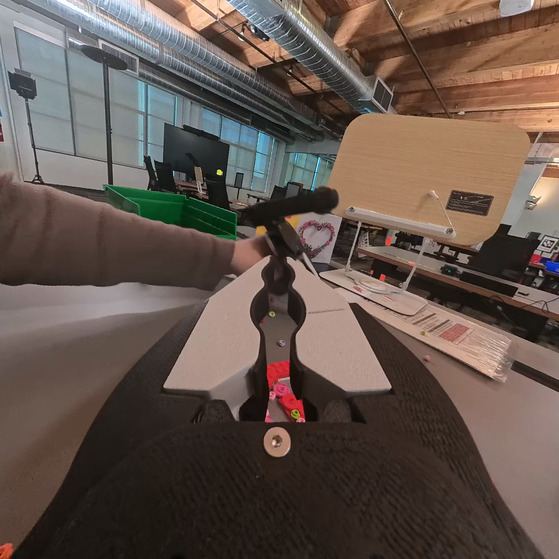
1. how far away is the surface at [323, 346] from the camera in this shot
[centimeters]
approx. 7.7 cm
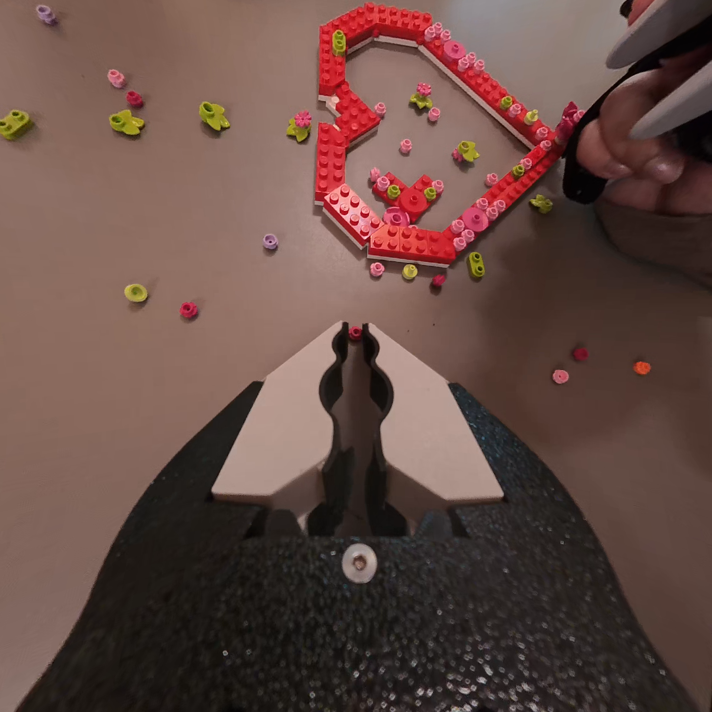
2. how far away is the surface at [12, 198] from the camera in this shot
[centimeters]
approx. 14.1 cm
